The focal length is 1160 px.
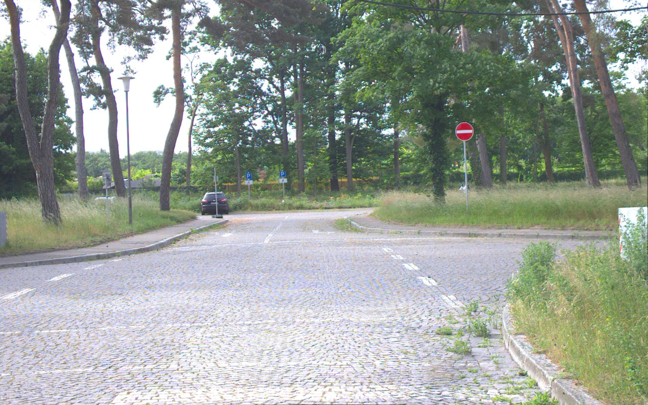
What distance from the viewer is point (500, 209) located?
118ft

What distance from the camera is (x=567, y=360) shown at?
28.7 feet

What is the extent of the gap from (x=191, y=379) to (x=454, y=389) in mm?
2102

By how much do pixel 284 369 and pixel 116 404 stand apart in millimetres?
1892

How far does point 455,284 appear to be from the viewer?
17038 millimetres

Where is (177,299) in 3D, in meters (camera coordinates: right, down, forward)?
(-1.96, 1.35, 15.65)

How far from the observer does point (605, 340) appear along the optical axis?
9128 mm

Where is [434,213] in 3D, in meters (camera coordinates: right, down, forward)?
(3.95, 0.51, 40.44)

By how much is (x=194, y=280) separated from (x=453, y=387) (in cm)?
1046

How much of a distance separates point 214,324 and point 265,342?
1.64 m

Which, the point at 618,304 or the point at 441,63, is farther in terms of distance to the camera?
the point at 441,63

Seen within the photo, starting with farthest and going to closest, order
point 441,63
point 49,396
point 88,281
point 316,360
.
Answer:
1. point 441,63
2. point 88,281
3. point 316,360
4. point 49,396

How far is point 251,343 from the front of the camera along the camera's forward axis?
36.3 ft

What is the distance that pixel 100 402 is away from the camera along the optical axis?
8215mm

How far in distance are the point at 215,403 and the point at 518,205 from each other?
2806cm

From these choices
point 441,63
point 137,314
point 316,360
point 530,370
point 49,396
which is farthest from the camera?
point 441,63

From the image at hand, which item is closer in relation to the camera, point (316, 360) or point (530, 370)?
point (530, 370)

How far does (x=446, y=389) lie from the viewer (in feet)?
28.5

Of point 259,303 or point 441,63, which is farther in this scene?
point 441,63

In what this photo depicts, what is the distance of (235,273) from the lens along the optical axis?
20.1m

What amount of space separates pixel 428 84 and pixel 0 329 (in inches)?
1076

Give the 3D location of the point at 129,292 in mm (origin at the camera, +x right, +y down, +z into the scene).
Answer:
(-2861, 1392, 17189)

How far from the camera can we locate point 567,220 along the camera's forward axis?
33.3m
